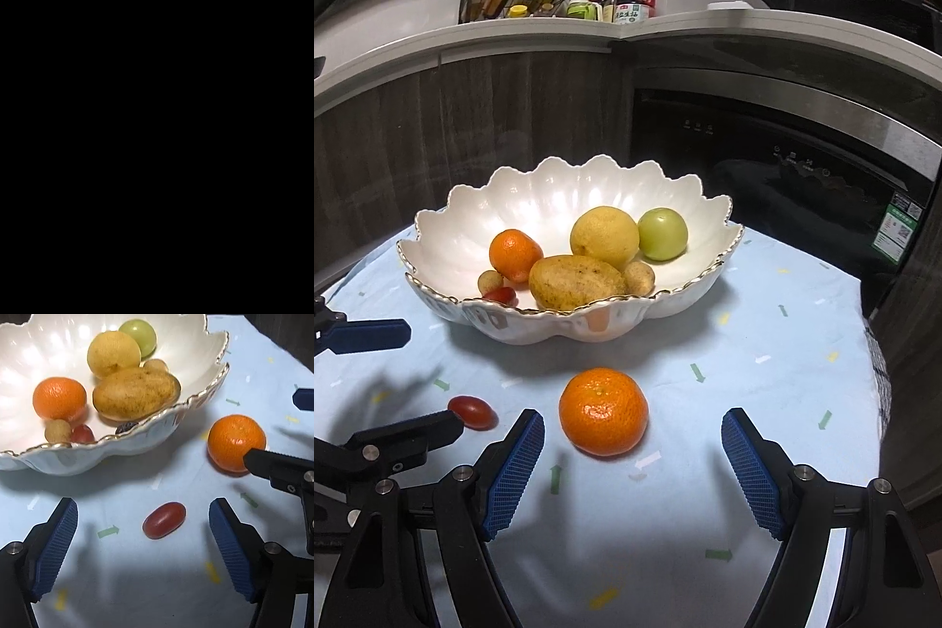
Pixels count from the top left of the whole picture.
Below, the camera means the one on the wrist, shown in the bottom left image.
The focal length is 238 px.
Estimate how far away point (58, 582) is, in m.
0.123
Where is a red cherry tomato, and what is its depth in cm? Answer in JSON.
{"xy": [164, 519], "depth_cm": 14.0}
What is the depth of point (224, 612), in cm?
10.6
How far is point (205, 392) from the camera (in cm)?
14.6
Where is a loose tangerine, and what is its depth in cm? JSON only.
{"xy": [237, 443], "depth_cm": 15.5}
